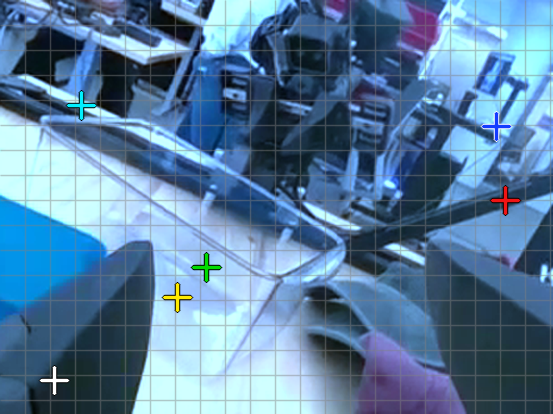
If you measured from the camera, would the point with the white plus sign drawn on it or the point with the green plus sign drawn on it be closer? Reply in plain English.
From the camera's viewpoint, the closer of the point with the white plus sign drawn on it and the point with the green plus sign drawn on it is the point with the white plus sign drawn on it.
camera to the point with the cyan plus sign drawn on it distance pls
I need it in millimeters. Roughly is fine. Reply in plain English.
The picture puts the point with the cyan plus sign drawn on it at a depth of 864 millimeters.
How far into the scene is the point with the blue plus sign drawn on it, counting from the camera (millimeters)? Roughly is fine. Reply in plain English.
The point with the blue plus sign drawn on it lies at roughly 3935 millimeters from the camera.
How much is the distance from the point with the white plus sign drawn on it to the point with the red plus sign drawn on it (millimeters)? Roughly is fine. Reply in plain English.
A string stretched from the point with the white plus sign drawn on it to the point with the red plus sign drawn on it would measure 778 millimeters.
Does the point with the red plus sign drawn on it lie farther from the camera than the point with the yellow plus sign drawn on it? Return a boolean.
true
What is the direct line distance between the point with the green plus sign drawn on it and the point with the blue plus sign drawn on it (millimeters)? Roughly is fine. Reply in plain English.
Going straight from the point with the green plus sign drawn on it to the point with the blue plus sign drawn on it covers 3879 millimeters.
